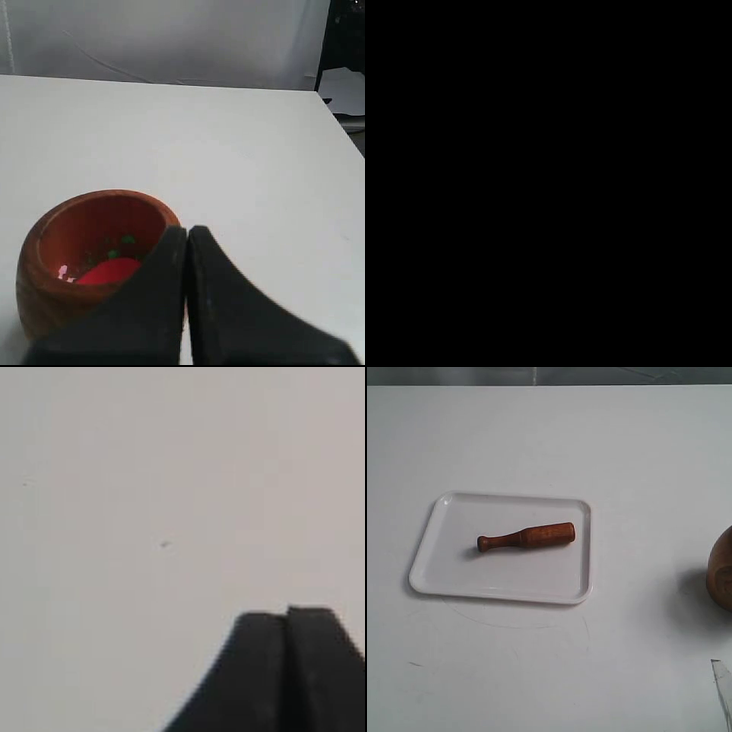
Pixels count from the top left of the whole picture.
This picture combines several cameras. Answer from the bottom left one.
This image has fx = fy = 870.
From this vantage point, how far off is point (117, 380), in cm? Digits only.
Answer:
52.8
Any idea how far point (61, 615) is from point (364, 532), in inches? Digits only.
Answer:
5.7
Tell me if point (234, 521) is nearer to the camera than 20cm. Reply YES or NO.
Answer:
NO
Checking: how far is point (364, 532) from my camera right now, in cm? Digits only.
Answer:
41.4
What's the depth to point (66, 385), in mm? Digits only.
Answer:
528
